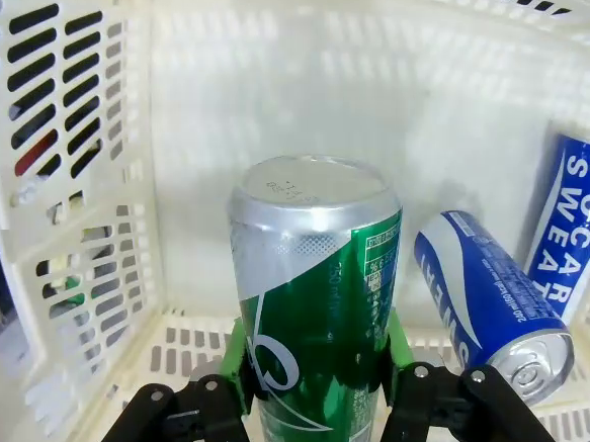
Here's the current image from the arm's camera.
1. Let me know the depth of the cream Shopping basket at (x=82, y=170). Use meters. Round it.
Around 0.17 meters
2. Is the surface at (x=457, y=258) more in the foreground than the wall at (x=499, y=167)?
Yes
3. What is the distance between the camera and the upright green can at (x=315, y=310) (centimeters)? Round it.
Around 10 centimeters
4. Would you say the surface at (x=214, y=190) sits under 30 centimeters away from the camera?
Yes
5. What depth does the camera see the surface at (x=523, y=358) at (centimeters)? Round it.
Around 12 centimeters
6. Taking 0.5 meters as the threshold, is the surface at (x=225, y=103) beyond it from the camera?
No
